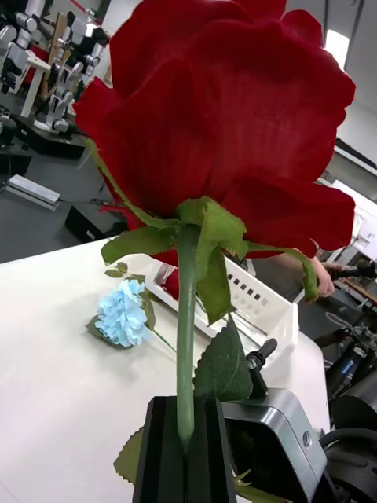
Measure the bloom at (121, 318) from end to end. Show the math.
Physical size ~ 10.5 cm
Opposite edges: (117, 288), (125, 346)
Apparent size = sqrt((125 - 117)**2 + (346 - 288)**2) = 59 px
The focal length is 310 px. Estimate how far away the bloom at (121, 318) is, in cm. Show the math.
Depth = focal length * physical size / apparent size = 310 * 10.5 / 59 = 55.2 cm
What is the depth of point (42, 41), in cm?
415.0
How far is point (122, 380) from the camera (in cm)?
49.7
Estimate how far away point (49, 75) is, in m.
3.569
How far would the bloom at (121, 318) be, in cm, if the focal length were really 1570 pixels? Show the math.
Depth = focal length * physical size / apparent size = 1570 * 10.5 / 59 = 279.4 cm
